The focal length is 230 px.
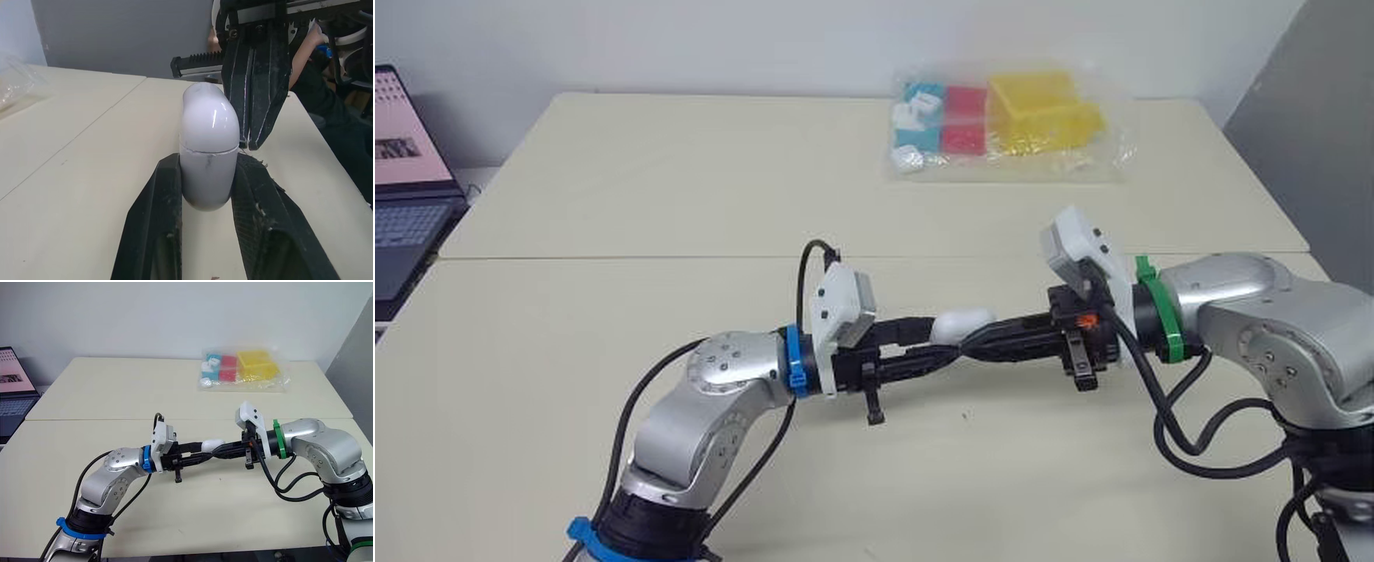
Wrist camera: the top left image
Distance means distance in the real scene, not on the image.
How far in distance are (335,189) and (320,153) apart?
0.078 metres

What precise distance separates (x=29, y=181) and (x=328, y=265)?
302 millimetres

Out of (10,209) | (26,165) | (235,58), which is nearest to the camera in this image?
(235,58)

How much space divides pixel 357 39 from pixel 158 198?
0.888 ft

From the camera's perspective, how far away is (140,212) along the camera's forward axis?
0.209ft

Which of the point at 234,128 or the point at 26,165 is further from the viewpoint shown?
the point at 26,165

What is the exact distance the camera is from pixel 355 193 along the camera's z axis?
10.46 inches

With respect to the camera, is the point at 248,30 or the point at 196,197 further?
the point at 248,30

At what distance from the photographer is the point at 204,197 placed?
78 mm

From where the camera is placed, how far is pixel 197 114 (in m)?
0.073

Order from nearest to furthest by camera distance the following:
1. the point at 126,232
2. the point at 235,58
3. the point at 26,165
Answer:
the point at 126,232, the point at 235,58, the point at 26,165

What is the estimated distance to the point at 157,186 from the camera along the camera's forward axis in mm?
69

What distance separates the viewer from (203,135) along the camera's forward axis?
7.1 cm

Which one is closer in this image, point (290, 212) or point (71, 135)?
point (290, 212)

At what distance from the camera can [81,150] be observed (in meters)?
0.317

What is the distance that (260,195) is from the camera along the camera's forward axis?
6.4 centimetres

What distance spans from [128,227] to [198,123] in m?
0.036

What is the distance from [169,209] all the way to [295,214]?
3.5 cm

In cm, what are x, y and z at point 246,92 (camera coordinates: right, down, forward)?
(2.6, -2.1, 9.9)

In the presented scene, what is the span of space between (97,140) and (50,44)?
592 mm

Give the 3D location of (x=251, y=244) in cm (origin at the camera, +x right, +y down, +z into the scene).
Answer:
(1.9, 3.0, 6.5)

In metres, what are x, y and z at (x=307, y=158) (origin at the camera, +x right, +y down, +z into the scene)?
(0.168, 0.024, 0.318)

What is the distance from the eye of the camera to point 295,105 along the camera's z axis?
1.757 ft
